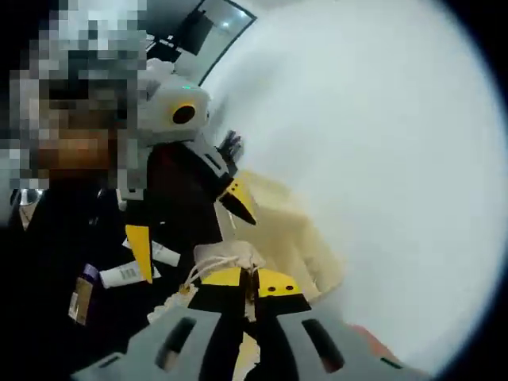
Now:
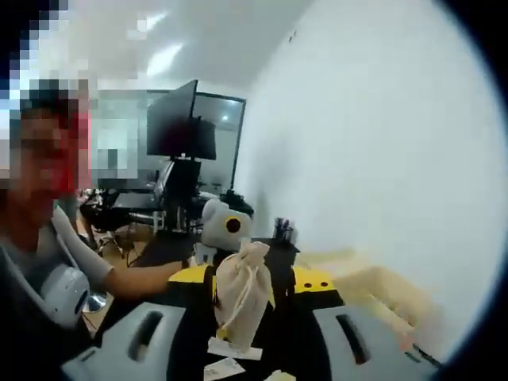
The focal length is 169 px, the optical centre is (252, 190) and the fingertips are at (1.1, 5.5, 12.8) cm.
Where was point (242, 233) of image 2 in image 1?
[193, 125]
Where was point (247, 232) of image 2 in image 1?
[199, 127]
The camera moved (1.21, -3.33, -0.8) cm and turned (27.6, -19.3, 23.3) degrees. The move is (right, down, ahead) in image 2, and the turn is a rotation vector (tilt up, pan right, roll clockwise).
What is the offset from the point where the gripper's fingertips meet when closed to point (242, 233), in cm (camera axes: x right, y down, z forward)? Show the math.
In image 1: (193, 125)
Lens distortion: too large to triangulate
Depth by eye ≈ 24.7 cm
Right of the camera ≈ -1.5 cm
Down from the camera ≈ 6.5 cm
From the fingertips = (right, down, depth) - fingertips = (-1.5, 6.5, 24.7) - (1.1, 5.5, 12.8) = (-2.6, 1.0, 11.9) cm
Between the fingers? no
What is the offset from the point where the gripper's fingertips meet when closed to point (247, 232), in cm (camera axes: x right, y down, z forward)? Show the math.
In image 1: (199, 127)
Lens distortion: too large to triangulate
Depth by eye ≈ 25.1 cm
Right of the camera ≈ -0.8 cm
Down from the camera ≈ 6.5 cm
From the fingertips = (right, down, depth) - fingertips = (-0.8, 6.5, 25.1) - (1.1, 5.5, 12.8) = (-1.9, 1.0, 12.3) cm
Between the fingers? no
